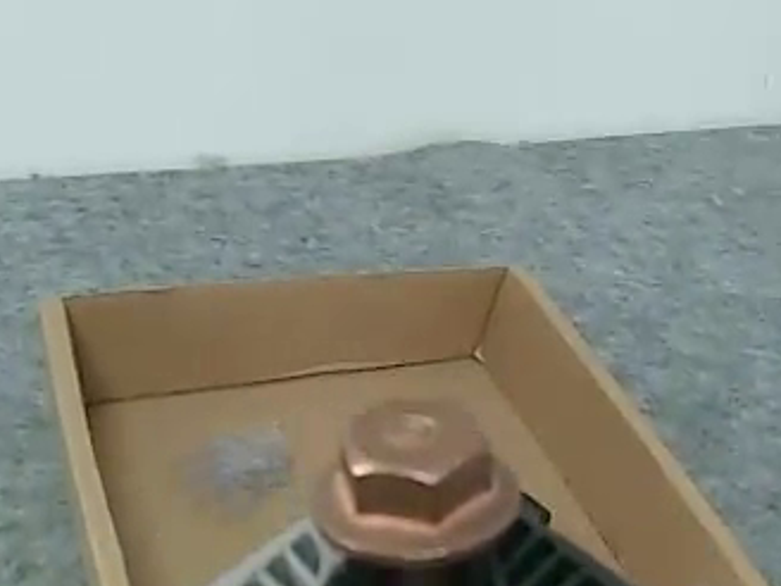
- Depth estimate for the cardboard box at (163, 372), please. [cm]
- 32.3 cm
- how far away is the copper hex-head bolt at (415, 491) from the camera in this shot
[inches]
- 4.1 in
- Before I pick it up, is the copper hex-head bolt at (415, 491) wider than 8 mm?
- yes
